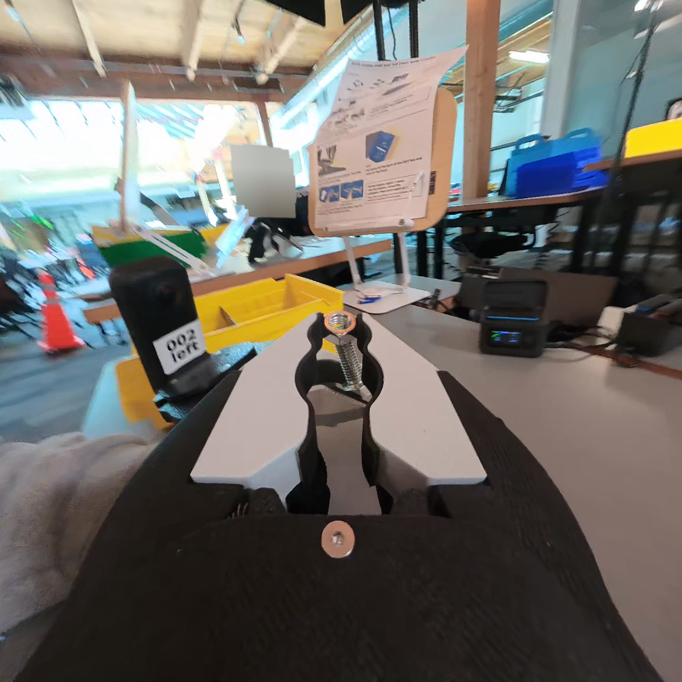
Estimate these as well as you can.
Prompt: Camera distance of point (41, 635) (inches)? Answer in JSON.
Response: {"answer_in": 7.0}

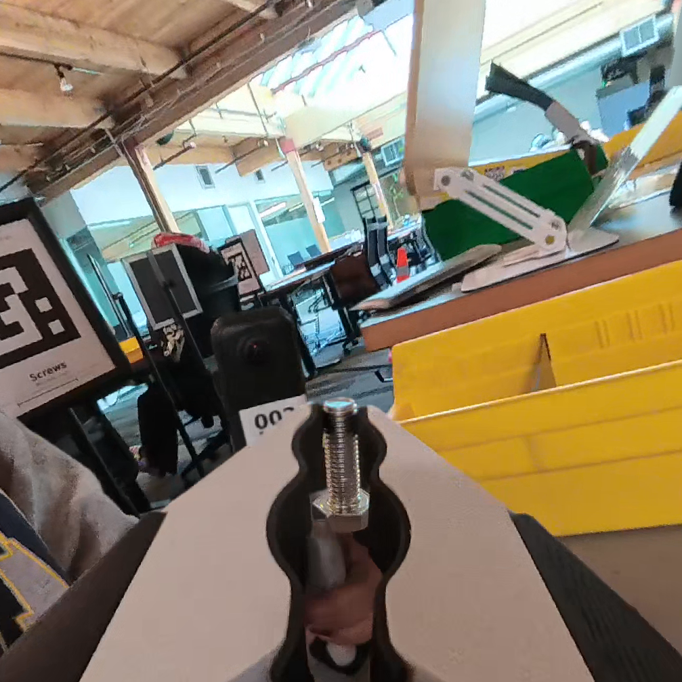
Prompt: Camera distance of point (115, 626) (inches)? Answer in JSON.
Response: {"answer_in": 2.7}

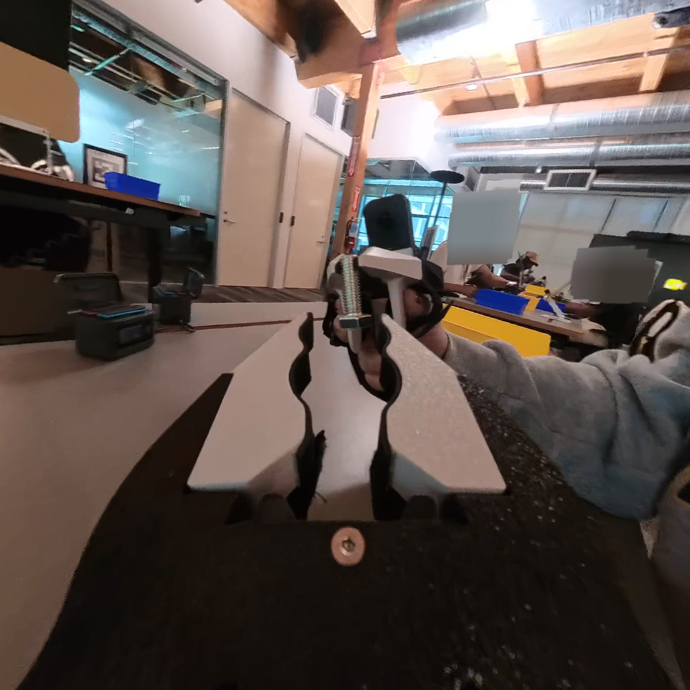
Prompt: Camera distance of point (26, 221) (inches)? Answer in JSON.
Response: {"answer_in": 46.5}

